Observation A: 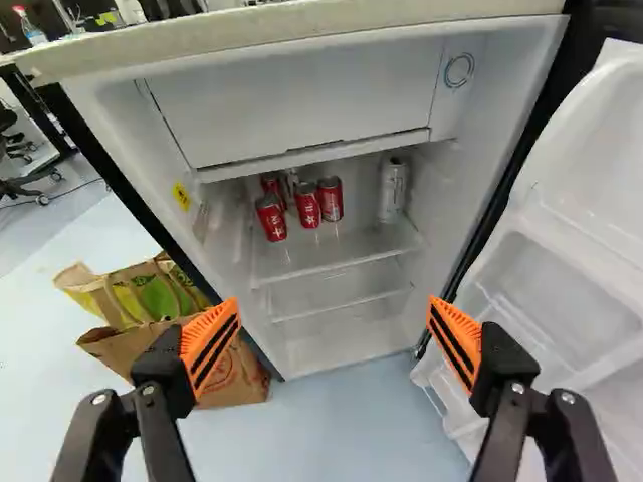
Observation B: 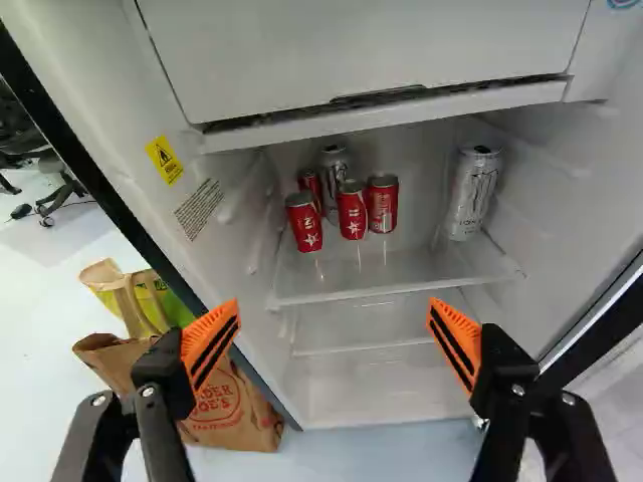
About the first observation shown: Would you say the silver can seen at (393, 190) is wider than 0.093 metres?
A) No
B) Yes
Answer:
A)
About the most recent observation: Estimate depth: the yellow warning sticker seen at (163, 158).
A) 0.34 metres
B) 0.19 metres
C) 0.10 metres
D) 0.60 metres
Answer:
B)
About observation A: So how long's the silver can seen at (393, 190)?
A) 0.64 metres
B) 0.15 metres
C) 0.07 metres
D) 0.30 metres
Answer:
B)
